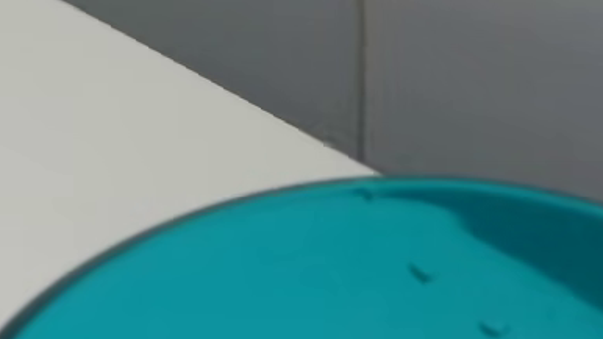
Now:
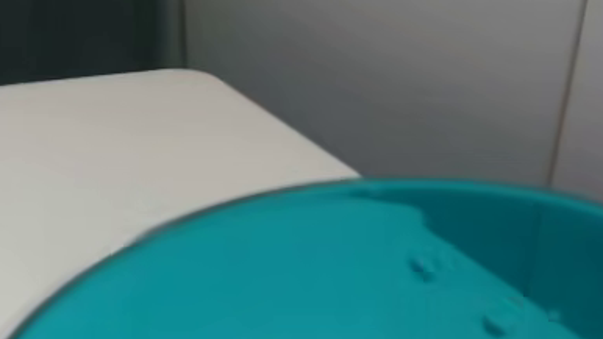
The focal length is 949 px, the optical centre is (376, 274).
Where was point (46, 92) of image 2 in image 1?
out of view
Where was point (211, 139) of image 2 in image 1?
out of view
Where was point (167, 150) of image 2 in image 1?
out of view
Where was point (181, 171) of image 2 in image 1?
out of view
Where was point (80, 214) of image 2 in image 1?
out of view
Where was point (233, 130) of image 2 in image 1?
out of view
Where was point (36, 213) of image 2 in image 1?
out of view
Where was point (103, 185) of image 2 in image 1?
out of view
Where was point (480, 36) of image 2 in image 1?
out of view
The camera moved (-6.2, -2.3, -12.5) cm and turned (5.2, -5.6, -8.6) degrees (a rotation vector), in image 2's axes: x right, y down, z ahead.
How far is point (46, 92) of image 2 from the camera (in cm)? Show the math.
Match in image 1: out of view, so can't triangulate
Depth ≈ 56.1 cm
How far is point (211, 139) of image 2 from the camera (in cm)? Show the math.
Match in image 1: out of view, so can't triangulate
Depth ≈ 53.2 cm
